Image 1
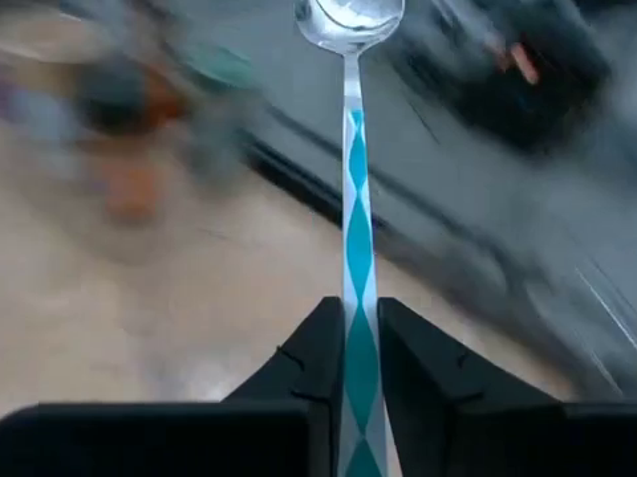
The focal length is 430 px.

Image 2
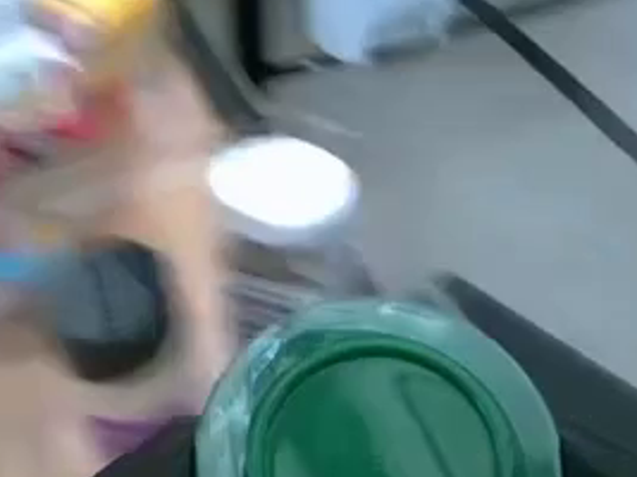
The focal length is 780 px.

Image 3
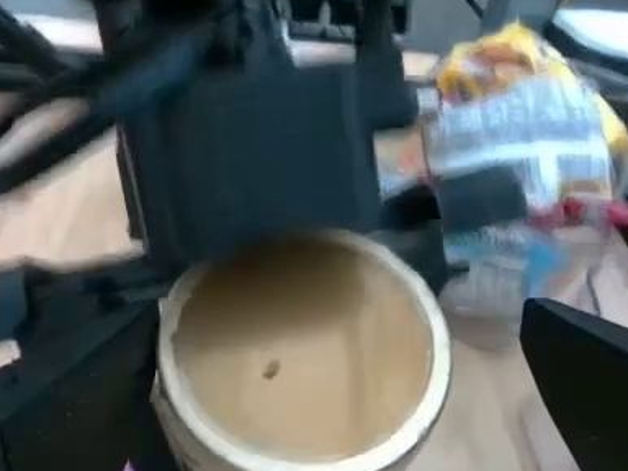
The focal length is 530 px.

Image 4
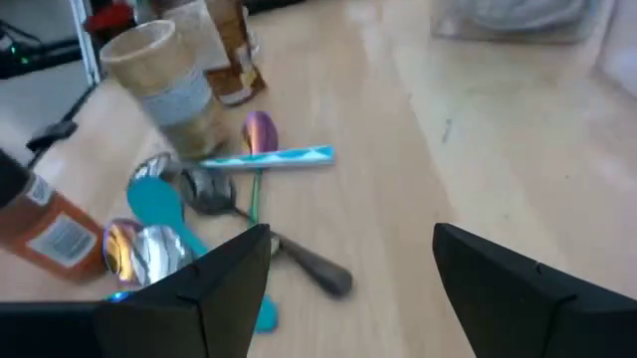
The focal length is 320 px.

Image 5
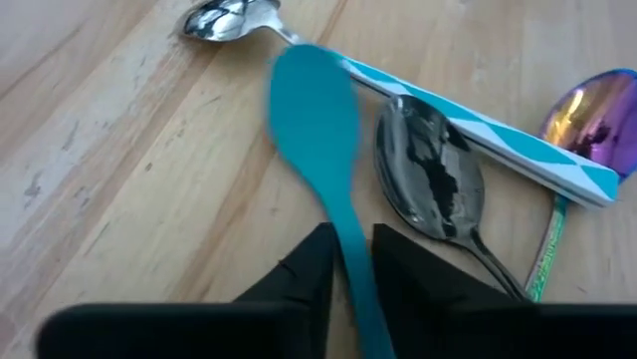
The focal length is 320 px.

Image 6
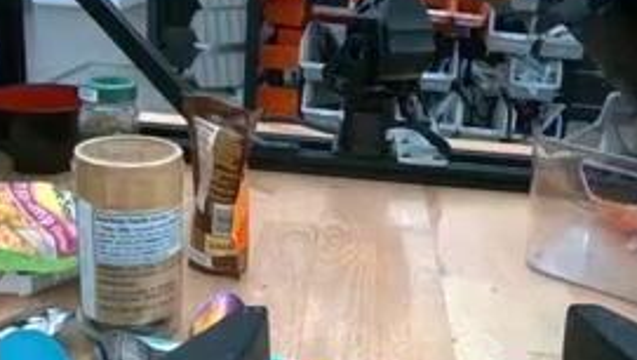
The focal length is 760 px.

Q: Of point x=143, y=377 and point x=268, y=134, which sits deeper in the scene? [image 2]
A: Point x=268, y=134 is farther.
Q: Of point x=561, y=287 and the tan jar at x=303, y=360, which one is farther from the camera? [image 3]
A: Point x=561, y=287 is the more distant one.
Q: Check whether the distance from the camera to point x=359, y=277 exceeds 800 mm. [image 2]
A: No
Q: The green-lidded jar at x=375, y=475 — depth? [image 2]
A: 88 mm, roughly.
